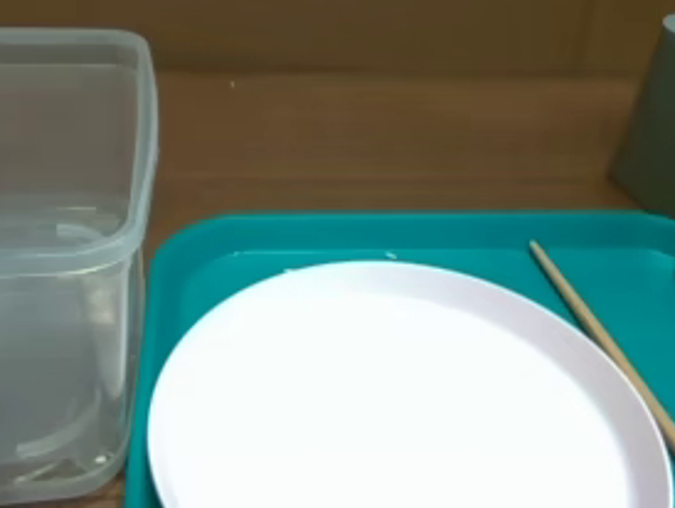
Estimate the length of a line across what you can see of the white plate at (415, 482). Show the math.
Real size ~ 18.3 cm
Edge pixels: (149, 448), (663, 448)
Apparent size = 663 - 149 = 514 px
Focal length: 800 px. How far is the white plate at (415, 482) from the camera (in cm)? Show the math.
Distance = focal length * real size / apparent size = 800 * 18.3 / 514 = 28.5 cm
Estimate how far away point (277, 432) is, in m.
0.302
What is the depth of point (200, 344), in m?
0.312
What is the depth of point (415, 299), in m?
0.356
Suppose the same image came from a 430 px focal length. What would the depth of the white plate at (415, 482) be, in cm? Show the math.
Distance = focal length * real size / apparent size = 430 * 18.3 / 514 = 15.3 cm
